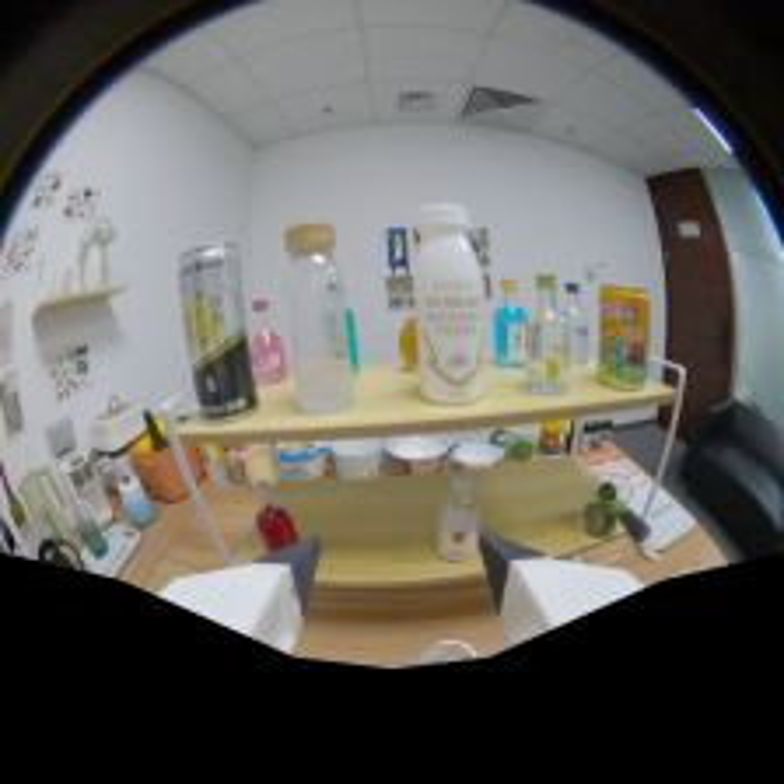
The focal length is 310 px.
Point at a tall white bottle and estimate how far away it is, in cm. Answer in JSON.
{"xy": [446, 274], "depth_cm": 19.7}
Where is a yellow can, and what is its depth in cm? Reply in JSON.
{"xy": [624, 313], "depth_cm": 19.9}
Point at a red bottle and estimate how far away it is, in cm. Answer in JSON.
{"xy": [274, 523], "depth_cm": 26.4}
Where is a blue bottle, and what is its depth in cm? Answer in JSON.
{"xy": [509, 320], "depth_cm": 30.5}
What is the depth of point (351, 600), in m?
0.39
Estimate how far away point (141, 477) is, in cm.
58.6
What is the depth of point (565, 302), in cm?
193.2
